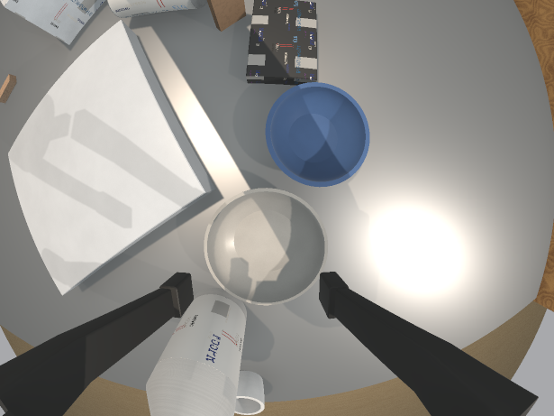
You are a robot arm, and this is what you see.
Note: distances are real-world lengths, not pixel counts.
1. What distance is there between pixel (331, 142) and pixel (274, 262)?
~0.131m
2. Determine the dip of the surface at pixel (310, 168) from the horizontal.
~45°
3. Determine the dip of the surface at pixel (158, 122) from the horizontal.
~0°
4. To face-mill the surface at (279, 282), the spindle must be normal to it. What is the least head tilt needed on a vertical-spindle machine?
~41°
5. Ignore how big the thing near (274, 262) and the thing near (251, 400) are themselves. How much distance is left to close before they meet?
~0.134m
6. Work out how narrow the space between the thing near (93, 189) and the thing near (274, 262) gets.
~0.016m
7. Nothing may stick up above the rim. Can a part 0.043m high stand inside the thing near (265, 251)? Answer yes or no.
No
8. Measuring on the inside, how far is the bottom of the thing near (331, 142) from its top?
~0.029m
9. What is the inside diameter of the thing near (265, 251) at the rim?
~0.102m
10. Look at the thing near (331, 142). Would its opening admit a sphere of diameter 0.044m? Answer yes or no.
Yes
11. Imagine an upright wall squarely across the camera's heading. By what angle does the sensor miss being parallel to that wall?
~81°
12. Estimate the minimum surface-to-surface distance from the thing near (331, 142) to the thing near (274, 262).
~0.011m
